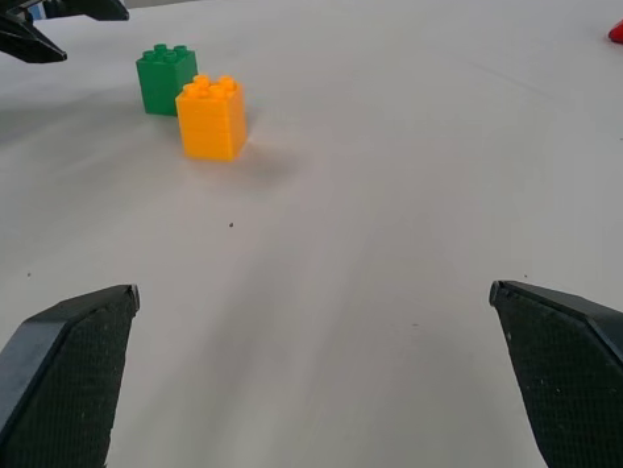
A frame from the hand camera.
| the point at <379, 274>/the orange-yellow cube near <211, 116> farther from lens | orange-yellow cube near <211, 116> |
